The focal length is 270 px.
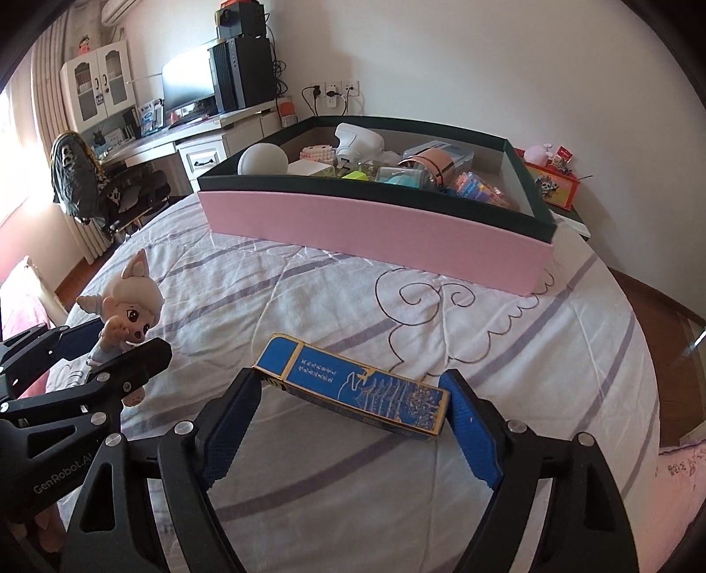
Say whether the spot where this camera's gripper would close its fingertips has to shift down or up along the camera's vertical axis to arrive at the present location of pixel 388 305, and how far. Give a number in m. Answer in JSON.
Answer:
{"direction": "up", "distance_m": 0.035}

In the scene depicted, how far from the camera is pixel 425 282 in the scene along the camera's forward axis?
0.17m

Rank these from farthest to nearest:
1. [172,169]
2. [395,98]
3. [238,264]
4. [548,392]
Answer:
[172,169] → [395,98] → [238,264] → [548,392]

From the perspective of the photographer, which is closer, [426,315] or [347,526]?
[347,526]

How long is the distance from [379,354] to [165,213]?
12.43 inches

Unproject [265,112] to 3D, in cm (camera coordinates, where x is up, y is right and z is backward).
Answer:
(88.6, -38.4, -100.4)

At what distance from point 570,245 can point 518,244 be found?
132 mm

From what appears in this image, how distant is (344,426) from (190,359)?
0.324 feet

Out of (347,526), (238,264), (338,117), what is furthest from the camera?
(338,117)

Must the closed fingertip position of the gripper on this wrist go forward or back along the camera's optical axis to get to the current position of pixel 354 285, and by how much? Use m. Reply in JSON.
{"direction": "forward", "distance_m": 0.047}

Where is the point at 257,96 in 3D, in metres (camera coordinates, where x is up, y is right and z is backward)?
(0.947, -0.415, -0.935)

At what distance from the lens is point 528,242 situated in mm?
135

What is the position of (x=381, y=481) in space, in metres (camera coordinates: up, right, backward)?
(-0.078, 0.015, -0.098)

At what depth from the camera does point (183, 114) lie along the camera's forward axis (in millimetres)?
1228

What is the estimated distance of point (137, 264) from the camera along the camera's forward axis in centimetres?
11.2

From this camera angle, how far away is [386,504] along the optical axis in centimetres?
9.1

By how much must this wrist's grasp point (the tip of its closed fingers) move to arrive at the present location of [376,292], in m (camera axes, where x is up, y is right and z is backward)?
(0.042, 0.017, -0.042)

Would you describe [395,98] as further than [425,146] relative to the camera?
Yes

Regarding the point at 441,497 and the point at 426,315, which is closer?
the point at 441,497

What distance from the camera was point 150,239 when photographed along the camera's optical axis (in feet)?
0.78

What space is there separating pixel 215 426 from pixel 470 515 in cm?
10.8

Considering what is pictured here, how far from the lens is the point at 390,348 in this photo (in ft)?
0.47

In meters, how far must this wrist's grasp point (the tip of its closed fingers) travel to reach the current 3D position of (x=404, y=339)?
0.04

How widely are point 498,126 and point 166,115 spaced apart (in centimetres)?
208.3

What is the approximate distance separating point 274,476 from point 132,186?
194.6 cm

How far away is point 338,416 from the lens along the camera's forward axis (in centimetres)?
12.0

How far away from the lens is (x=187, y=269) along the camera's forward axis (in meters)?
0.20
